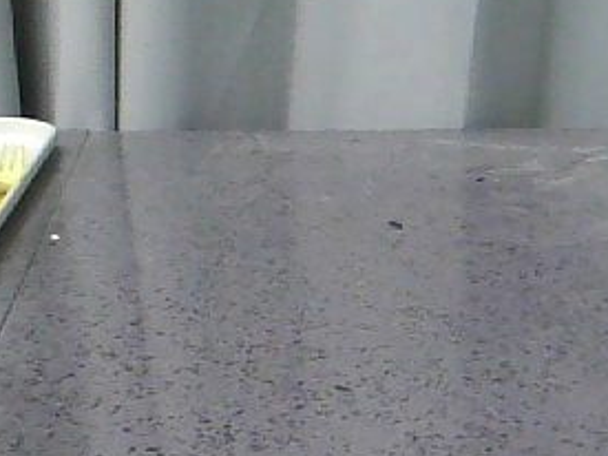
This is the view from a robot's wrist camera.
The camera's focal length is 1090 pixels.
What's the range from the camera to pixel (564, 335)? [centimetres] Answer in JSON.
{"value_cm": 41.8}
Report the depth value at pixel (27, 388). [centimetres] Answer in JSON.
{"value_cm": 37.2}
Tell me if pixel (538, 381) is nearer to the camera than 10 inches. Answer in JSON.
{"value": false}
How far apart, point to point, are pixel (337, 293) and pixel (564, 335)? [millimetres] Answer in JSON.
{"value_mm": 94}
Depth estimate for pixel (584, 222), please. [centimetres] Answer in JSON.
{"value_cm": 54.4}
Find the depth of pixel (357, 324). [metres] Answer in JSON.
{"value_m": 0.424}
